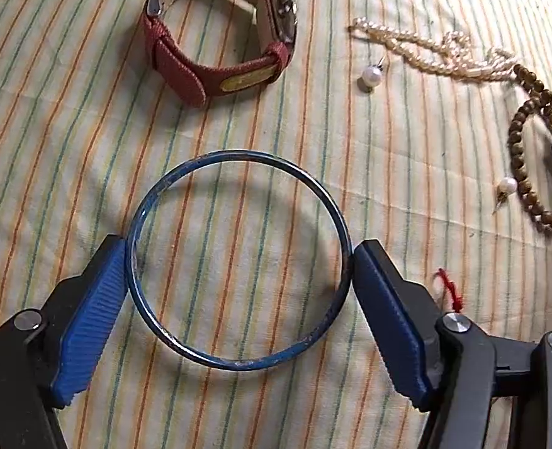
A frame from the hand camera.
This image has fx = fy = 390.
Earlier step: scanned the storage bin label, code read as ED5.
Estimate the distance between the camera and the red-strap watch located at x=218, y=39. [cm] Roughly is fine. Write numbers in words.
fourteen centimetres
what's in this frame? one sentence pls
A gripper's two blue-padded fingers are on either side of a blue bangle on striped cloth, with a red-strap watch, a pearl-like string, pearl-like drops and brown beads nearby.
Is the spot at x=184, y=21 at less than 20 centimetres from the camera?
yes
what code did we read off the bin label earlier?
ED5
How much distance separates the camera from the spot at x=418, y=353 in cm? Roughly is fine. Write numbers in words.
eight centimetres
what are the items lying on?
Striped cloth
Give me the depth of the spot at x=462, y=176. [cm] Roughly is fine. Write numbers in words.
fifteen centimetres
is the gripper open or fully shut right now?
It's open, with its two fingers well apart.
